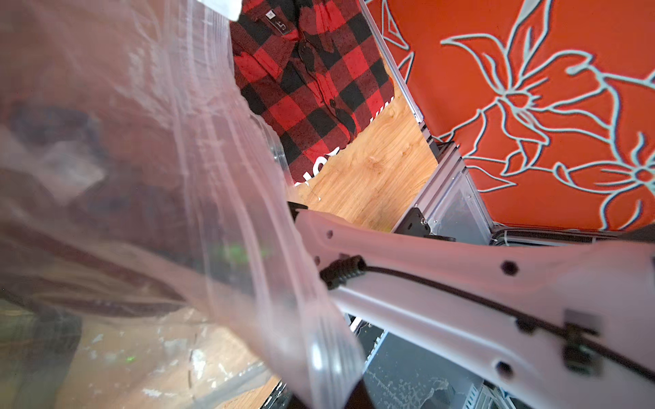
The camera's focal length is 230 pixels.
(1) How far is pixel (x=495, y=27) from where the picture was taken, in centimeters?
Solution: roughly 39.9 cm
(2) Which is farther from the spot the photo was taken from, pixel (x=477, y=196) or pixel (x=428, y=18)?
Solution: pixel (x=477, y=196)
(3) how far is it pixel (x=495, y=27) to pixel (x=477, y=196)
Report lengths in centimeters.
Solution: roughly 37.5 cm
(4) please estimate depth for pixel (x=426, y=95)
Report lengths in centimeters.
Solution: roughly 55.7 cm
